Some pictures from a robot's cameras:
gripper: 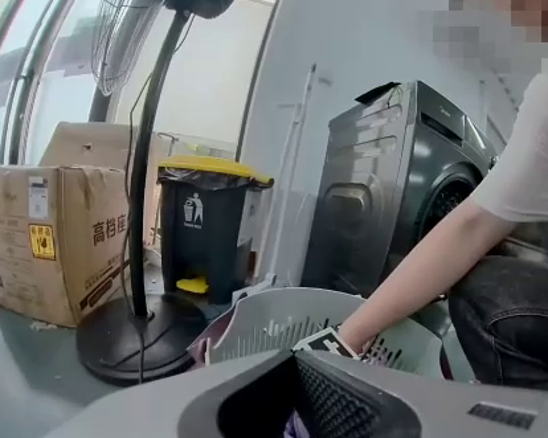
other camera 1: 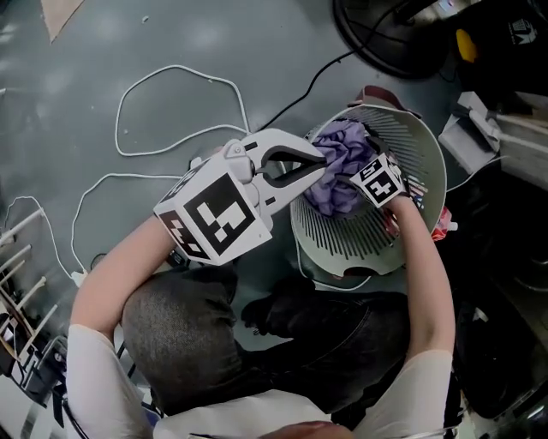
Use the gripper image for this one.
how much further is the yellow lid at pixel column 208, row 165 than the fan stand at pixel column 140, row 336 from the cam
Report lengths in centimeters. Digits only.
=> 20.8
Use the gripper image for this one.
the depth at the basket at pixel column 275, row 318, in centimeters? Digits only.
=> 32.1
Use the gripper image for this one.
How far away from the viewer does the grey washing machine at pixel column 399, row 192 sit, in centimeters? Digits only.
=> 42.9
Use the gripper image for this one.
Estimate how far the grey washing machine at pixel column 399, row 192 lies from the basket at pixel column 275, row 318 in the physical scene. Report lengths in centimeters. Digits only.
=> 39.7
